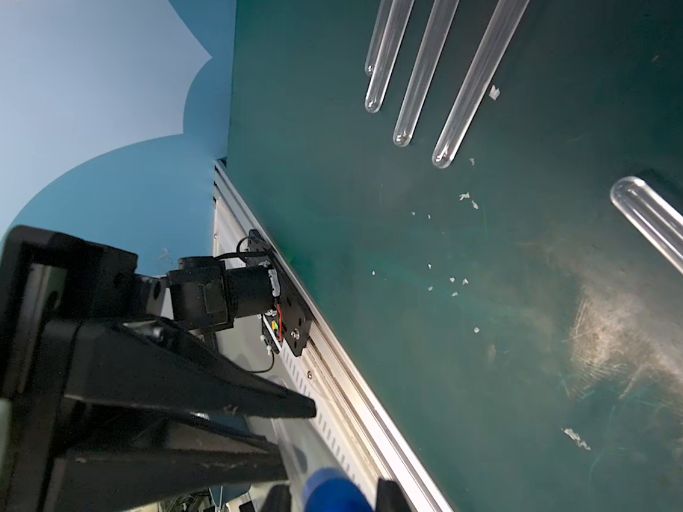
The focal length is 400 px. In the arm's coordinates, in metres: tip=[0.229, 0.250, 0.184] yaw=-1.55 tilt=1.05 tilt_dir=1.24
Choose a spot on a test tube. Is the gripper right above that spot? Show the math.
Test tube: at (663, 222)
Where the gripper would land: (661, 365)
Error right in the picture ~ -0.005 m
Error up in the picture ~ 0.061 m
Picture right, in the arm's axes = (cos(yaw), sin(yaw)) = (cos(-1.55), sin(-1.55)) = (0.021, -1.000)
Picture up, in the arm's axes = (-sin(yaw), cos(yaw)) = (1.000, 0.021)
Move = error right * picture right + error up * picture up = -0.005 * (0.021, -1.000) + 0.061 * (1.000, 0.021) = (0.061, 0.006) m
Target = tip + move = (0.229, 0.250) + (0.061, 0.006) = (0.290, 0.256) m
Distance to move = sqrt(0.061**2 + 0.006**2) = 0.061 m
Lined up (within 0.02 m)? 0.061 >= 0.02, so no
